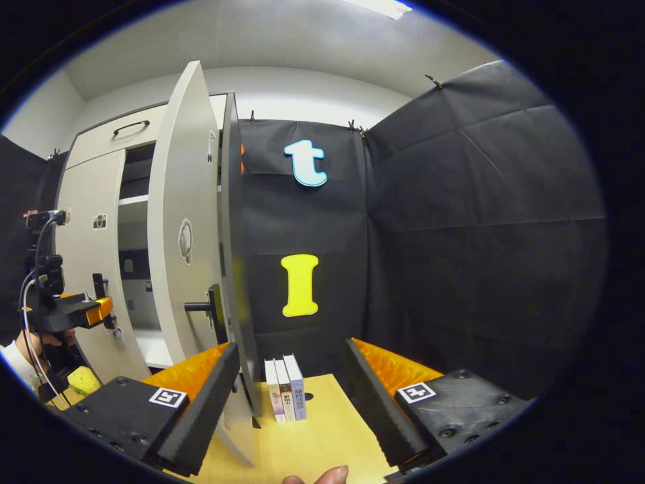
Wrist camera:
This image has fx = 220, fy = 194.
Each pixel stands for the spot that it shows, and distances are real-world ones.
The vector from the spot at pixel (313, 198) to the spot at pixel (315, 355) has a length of 29.4 cm.
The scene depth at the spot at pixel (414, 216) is 26.8 cm.
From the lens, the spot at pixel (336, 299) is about 33.3 cm away.
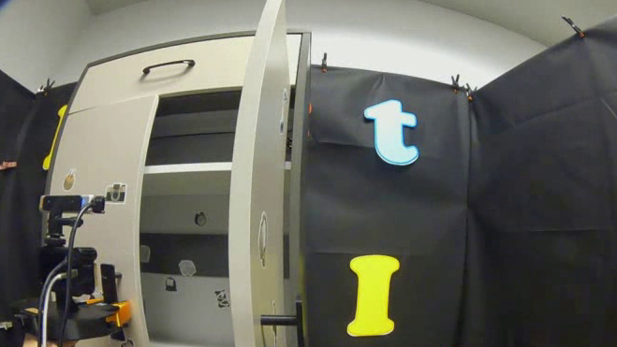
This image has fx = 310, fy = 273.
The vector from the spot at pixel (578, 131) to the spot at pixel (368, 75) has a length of 26.5 cm.
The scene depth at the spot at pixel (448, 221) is 32.4 cm.
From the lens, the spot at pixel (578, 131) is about 18.7 cm away.
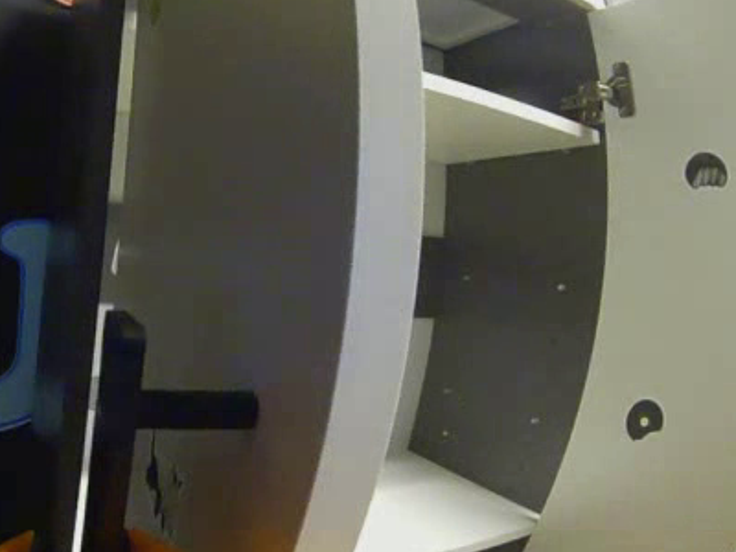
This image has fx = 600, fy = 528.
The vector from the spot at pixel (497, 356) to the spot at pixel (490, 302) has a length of 7.5 cm.
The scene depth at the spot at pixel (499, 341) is 73.7 cm.
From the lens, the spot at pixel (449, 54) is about 81.3 cm away.
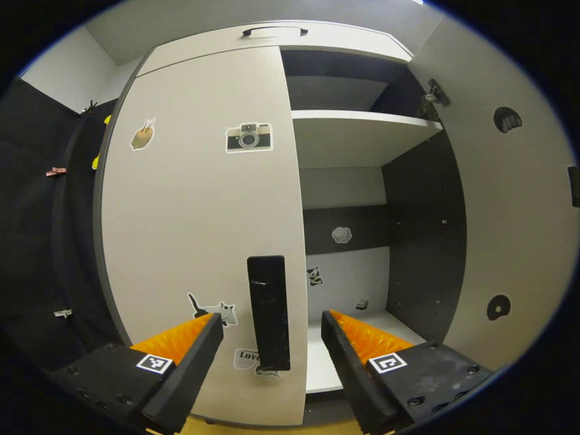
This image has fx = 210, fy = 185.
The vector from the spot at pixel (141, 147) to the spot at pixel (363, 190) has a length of 49.1 cm.
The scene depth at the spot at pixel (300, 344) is 18.8 cm.
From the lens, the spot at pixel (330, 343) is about 11.2 cm away.
